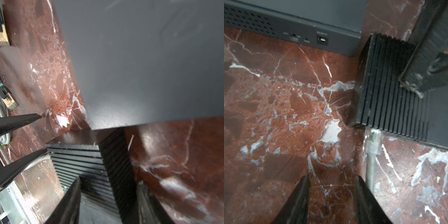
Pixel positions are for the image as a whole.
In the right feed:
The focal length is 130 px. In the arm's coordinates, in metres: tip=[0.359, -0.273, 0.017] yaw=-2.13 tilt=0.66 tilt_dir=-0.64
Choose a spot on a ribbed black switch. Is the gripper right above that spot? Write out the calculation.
Ribbed black switch: pixel (425, 116)
Where the gripper would land: (330, 181)
Gap right in the picture ≈ 0.065 m
Gap up in the picture ≈ 0.045 m
Picture right, in the arm's axes = (cos(yaw), sin(yaw)) = (cos(-2.13), sin(-2.13)) = (-0.531, -0.848)
Picture up, in the arm's axes = (-sin(yaw), cos(yaw)) = (0.848, -0.531)
Move = gap right * picture right + gap up * picture up = 0.065 * (-0.531, -0.848) + 0.045 * (0.848, -0.531) = (0.004, -0.079) m
Target = tip + move = (0.359, -0.273) + (0.004, -0.079) = (0.363, -0.352) m
Length of the move = sqrt(0.004^2 + (-0.079)^2) = 0.079 m
Lined up (within 0.02 m)? 0.079 >= 0.02, so no
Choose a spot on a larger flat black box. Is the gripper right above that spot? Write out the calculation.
Larger flat black box: pixel (289, 23)
Where the gripper would land: (330, 181)
Gap right in the picture ≈ -0.032 m
Gap up in the picture ≈ 0.112 m
Picture right, in the arm's axes = (cos(yaw), sin(yaw)) = (cos(-2.13), sin(-2.13)) = (-0.531, -0.848)
Picture up, in the arm's axes = (-sin(yaw), cos(yaw)) = (0.848, -0.531)
Move = gap right * picture right + gap up * picture up = -0.032 * (-0.531, -0.848) + 0.112 * (0.848, -0.531) = (0.112, -0.032) m
Target = tip + move = (0.359, -0.273) + (0.112, -0.032) = (0.471, -0.305) m
Length of the move = sqrt(0.112^2 + (-0.032)^2) = 0.116 m
Lined up (within 0.02 m)? 0.116 >= 0.02, so no
